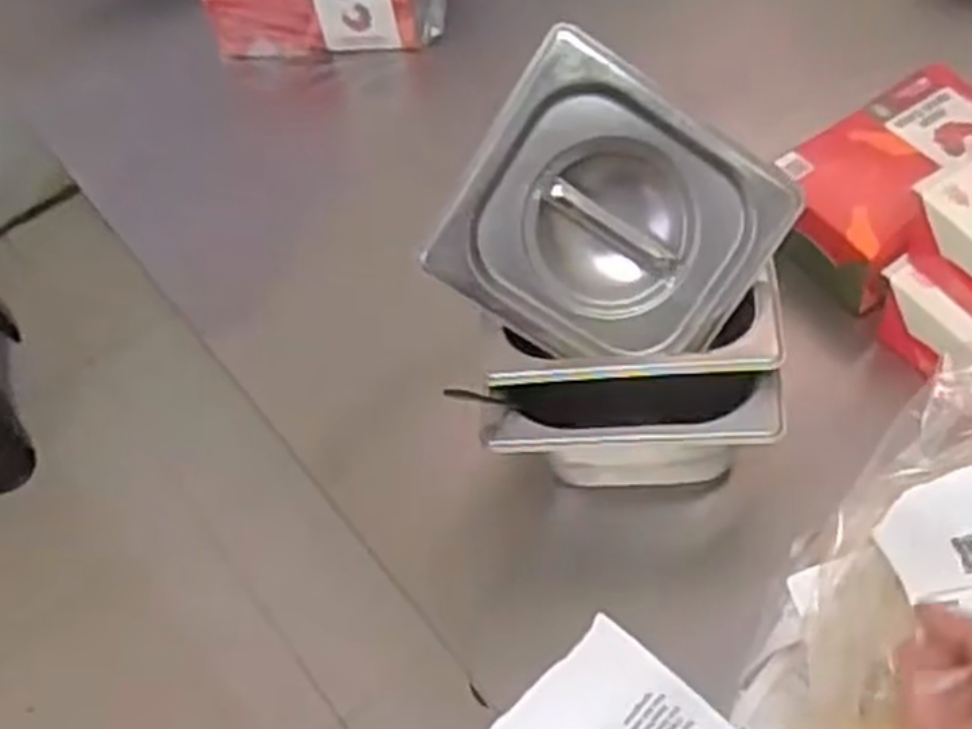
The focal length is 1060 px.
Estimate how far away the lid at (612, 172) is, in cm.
64.1
